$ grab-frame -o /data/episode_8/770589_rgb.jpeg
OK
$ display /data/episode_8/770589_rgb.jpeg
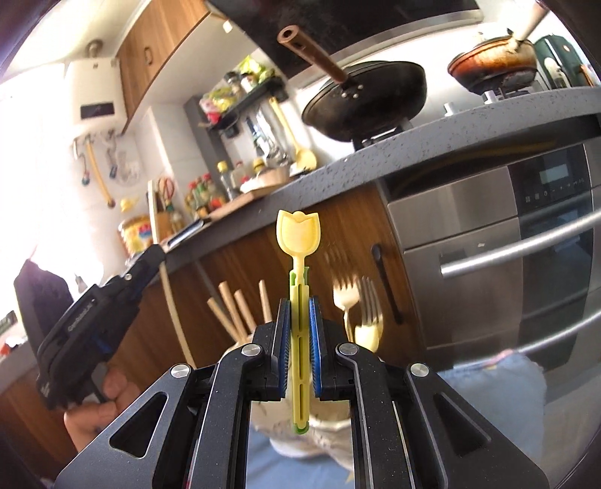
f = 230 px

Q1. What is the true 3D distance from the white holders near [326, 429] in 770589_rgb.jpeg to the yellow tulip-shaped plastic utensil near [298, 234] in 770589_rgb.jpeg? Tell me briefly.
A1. I get 14.0 cm.

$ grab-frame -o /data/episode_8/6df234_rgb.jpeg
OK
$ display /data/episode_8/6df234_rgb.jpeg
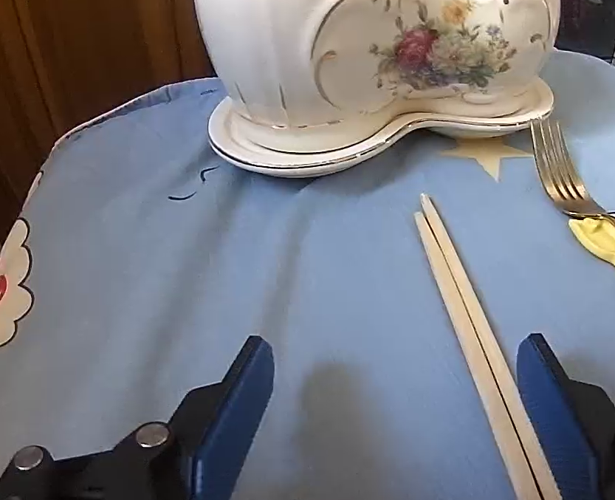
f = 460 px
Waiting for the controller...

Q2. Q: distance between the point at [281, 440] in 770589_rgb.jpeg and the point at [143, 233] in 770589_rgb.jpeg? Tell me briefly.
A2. Estimated: 91.1 cm.

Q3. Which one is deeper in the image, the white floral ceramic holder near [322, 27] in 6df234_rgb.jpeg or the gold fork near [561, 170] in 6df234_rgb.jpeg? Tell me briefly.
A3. The gold fork, I'd say.

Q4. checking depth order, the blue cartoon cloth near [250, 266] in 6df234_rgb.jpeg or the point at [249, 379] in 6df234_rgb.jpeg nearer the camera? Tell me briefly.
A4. The nearer one is the point at [249, 379] in 6df234_rgb.jpeg.

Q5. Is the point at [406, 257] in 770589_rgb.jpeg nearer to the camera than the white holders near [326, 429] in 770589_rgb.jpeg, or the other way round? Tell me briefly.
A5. Closer: the white holders near [326, 429] in 770589_rgb.jpeg

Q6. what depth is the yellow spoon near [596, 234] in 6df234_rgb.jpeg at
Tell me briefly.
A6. 16.4 cm or so.

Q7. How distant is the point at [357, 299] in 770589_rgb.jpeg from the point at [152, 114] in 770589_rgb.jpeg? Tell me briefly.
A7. They're about 121.6 cm apart.

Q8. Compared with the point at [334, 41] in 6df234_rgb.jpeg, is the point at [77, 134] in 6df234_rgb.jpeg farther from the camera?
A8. yes

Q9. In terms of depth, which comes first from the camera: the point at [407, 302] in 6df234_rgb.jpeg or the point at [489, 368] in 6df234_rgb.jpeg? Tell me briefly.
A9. Closer: the point at [489, 368] in 6df234_rgb.jpeg

